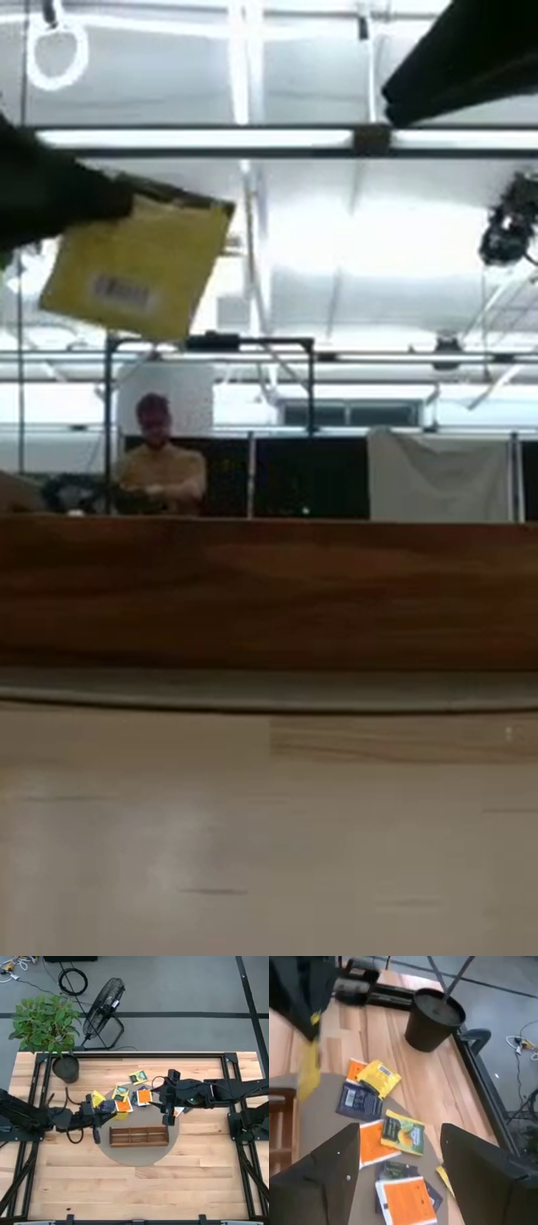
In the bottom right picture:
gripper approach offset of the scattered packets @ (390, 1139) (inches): 9.5
